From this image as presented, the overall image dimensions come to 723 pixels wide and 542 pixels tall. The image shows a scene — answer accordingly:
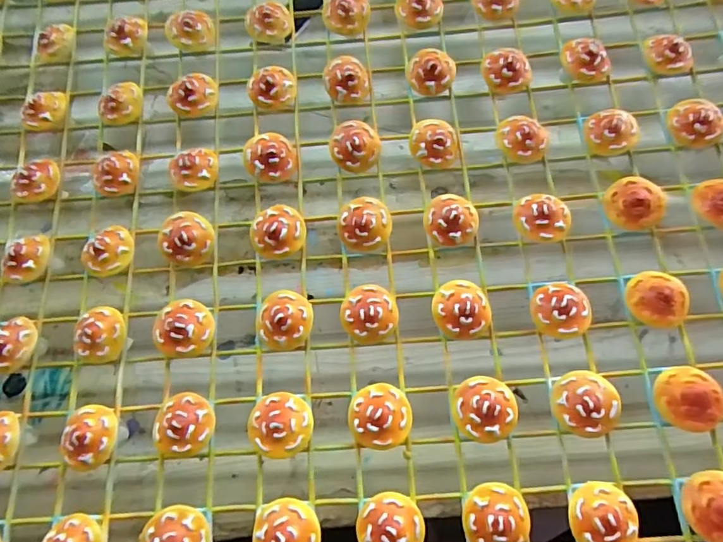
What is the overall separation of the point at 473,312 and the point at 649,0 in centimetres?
15.4

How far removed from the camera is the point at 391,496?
15.0 cm

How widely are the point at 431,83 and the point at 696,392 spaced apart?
0.468ft

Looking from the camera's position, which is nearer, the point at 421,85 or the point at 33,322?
the point at 33,322

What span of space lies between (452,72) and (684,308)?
0.397 ft

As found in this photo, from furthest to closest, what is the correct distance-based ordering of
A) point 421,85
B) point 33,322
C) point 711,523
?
point 421,85
point 33,322
point 711,523

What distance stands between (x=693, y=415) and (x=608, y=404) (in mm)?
26

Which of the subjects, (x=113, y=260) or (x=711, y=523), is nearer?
(x=711, y=523)

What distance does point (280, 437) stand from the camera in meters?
0.154

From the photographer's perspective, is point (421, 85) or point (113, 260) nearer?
point (113, 260)

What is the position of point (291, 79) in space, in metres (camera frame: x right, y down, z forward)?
(-0.029, -0.078, 0.202)

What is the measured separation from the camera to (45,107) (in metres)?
0.200

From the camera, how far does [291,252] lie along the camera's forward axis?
0.179 m

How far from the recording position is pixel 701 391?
6.02 inches

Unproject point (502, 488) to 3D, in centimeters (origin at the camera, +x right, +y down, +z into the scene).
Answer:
(4.2, 6.5, 14.8)

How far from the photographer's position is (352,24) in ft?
0.686

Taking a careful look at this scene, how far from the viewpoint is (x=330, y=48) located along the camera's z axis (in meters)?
0.210

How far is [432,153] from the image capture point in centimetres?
18.8

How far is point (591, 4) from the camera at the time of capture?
0.206 meters

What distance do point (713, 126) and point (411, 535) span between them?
0.585 feet

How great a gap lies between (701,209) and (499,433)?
109 millimetres

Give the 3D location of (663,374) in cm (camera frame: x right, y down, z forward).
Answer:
(9.7, 3.3, 16.0)

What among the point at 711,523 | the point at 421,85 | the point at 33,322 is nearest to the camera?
the point at 711,523
